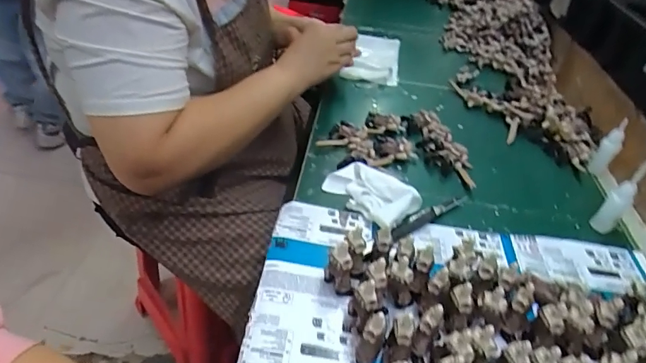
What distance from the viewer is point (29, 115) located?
1.580m

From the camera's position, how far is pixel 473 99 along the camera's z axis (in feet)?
2.287

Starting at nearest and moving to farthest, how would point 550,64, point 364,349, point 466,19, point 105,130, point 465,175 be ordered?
point 364,349
point 105,130
point 465,175
point 550,64
point 466,19

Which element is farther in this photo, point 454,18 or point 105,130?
point 454,18

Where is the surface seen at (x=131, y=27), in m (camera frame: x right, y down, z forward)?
(-0.211, -0.170, 0.457)

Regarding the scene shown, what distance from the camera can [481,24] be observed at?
0.885 meters

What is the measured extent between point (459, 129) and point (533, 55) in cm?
29.5

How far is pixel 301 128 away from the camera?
32.50 inches

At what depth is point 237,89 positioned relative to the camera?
0.559 metres

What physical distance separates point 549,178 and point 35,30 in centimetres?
73.1

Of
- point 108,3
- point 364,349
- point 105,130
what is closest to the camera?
point 364,349

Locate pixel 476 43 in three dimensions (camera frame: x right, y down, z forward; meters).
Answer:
(0.317, -0.287, 0.874)

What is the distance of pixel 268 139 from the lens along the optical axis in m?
0.746

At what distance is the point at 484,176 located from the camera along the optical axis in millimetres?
572

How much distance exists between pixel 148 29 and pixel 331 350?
1.285 feet

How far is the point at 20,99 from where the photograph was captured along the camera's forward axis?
158.0 centimetres

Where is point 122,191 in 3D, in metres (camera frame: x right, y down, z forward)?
(-0.305, 0.015, 0.641)

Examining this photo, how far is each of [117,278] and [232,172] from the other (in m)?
0.971

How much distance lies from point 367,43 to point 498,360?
682mm

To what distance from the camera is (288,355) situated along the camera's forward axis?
356 millimetres

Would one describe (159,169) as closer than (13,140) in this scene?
Yes

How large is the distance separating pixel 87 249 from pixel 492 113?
1.346 m

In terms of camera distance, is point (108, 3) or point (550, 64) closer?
point (108, 3)
